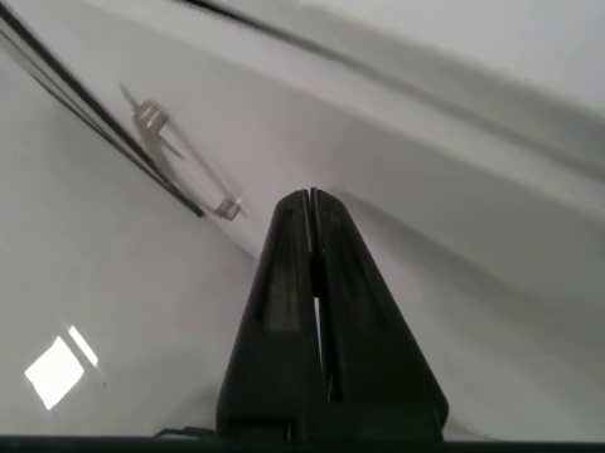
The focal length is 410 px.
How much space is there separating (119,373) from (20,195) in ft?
2.167

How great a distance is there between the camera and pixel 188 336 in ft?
3.215

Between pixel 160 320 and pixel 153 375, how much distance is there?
0.130 meters

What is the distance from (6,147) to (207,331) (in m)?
0.954

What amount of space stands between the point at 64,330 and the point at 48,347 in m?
0.057

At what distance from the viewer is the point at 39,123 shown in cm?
130.9

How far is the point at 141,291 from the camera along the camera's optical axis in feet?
3.396

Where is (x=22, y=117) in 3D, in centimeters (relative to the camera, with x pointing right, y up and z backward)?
(-94.8, 36.9, -133.4)

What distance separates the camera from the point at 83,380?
968 millimetres

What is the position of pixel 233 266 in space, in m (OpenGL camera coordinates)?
(-0.174, -0.100, -1.033)

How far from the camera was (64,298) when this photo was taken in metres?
1.056

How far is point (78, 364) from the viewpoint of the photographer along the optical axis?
38.74 inches

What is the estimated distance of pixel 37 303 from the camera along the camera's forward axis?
106.2 cm

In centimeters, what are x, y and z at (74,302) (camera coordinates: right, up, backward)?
(-59.7, -20.0, -104.7)

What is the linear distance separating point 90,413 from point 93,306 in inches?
10.07

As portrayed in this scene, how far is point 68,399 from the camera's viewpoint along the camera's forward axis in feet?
3.136

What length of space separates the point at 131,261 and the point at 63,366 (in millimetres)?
304

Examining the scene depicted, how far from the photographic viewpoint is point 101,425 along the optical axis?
921 mm
